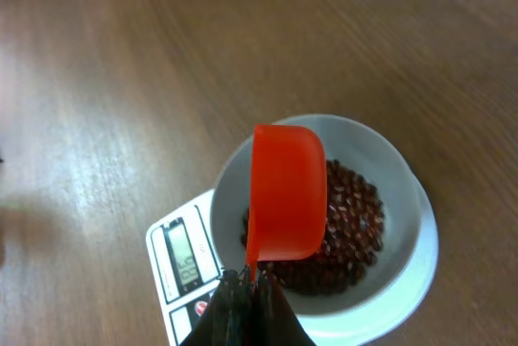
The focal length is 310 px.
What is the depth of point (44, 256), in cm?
33.8
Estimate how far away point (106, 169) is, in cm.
35.8
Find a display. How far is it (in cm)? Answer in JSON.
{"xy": [182, 251], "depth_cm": 26.8}
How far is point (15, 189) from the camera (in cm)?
39.5
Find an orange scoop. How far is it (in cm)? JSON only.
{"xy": [289, 161], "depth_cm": 10.3}
